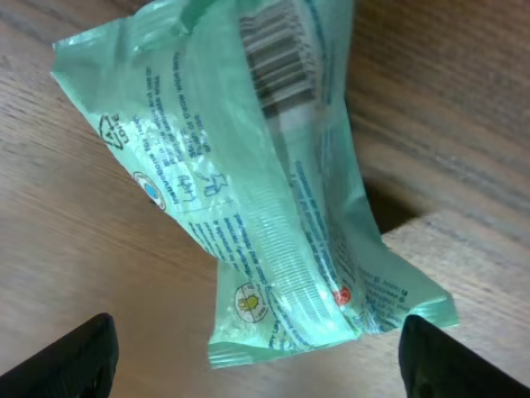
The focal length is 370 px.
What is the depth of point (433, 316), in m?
0.108
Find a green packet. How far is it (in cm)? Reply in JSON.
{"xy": [201, 82], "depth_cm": 7.5}
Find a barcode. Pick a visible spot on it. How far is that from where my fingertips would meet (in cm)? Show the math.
Where the fingertips would meet: pixel (253, 335), depth: about 9.5 cm
Barcode: pixel (275, 45), depth: about 7.1 cm
Forward = object depth - fingertip depth = 7.1 - 9.5 = -2.4 cm
Right of the fingertips: about 0.4 cm
Down from the fingertips: about -6.5 cm
Total distance = sqrt(forward^2 + right^2 + down^2) = sqrt((-2.4)^2 + 0.4^2 + (-6.5)^2) = 6.9 cm
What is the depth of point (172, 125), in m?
0.078
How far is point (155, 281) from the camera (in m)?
0.168
